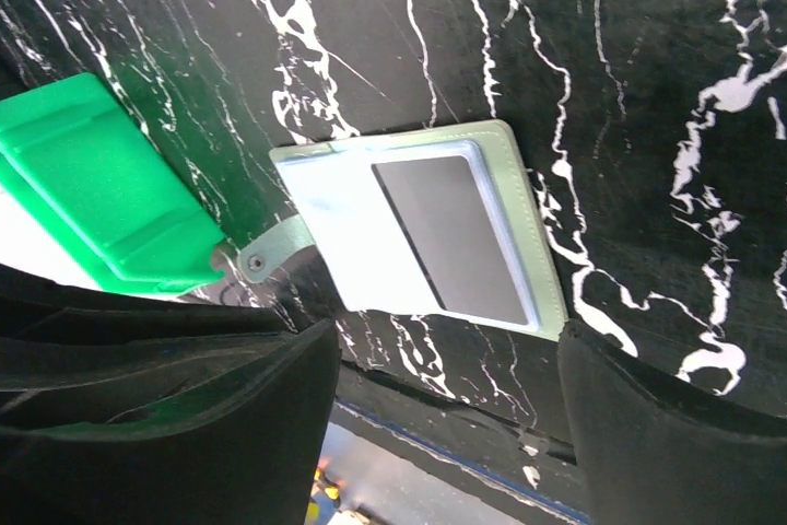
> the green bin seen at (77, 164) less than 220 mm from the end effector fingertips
No
